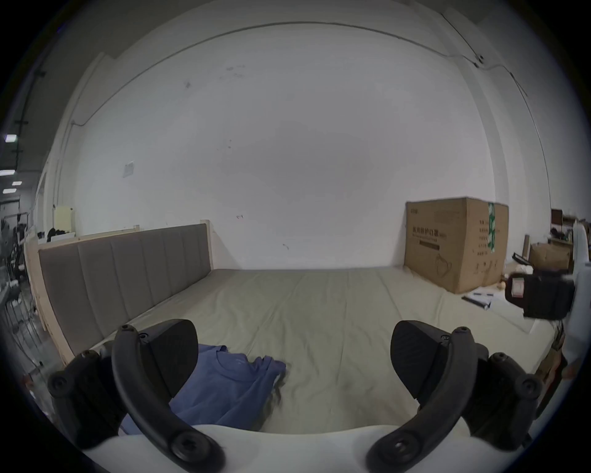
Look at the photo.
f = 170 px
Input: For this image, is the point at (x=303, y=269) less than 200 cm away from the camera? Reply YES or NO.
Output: YES
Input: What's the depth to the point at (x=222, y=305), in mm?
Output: about 692 mm
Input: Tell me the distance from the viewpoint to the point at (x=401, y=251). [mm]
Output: about 1204 mm
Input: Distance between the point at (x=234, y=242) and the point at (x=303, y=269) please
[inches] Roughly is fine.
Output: about 21 in
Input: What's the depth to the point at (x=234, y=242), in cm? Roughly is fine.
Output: about 125 cm
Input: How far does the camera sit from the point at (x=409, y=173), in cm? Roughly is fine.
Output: about 111 cm
